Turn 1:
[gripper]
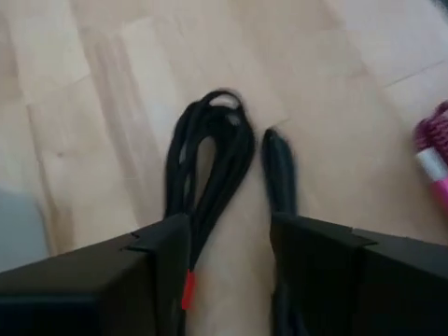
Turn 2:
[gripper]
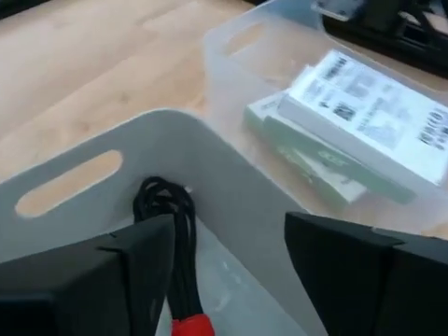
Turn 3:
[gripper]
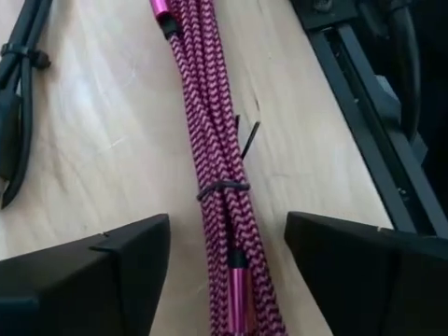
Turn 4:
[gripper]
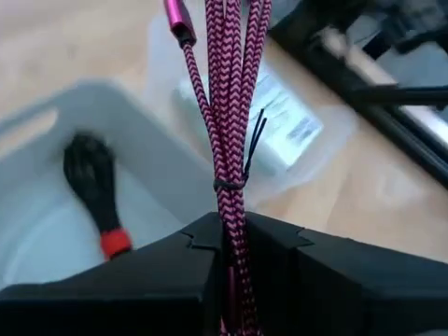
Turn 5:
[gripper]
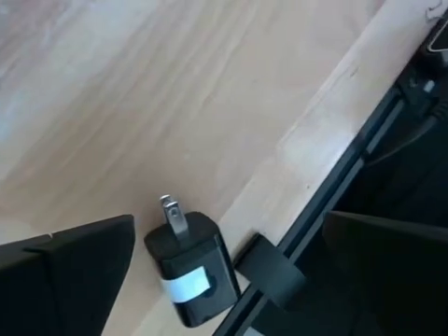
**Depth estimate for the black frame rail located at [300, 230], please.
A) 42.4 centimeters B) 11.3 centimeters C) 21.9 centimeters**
C

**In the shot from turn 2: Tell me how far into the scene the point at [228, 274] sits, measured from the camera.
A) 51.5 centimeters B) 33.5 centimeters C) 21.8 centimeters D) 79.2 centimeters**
C

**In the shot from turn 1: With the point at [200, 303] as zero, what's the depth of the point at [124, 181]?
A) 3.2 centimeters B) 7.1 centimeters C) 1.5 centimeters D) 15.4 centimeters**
A

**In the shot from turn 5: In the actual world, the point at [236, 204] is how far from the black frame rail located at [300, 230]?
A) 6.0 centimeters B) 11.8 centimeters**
A

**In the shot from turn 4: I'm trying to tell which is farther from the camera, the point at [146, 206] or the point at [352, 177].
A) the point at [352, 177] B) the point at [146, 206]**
A

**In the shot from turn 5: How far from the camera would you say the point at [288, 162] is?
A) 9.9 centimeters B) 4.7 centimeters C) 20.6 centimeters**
C

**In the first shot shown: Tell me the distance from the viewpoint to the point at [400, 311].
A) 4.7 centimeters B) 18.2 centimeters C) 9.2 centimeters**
A

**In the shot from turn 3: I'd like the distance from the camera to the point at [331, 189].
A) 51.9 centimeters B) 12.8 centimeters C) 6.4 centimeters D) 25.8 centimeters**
B

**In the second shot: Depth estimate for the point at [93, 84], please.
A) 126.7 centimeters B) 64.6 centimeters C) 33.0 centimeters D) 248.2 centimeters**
C

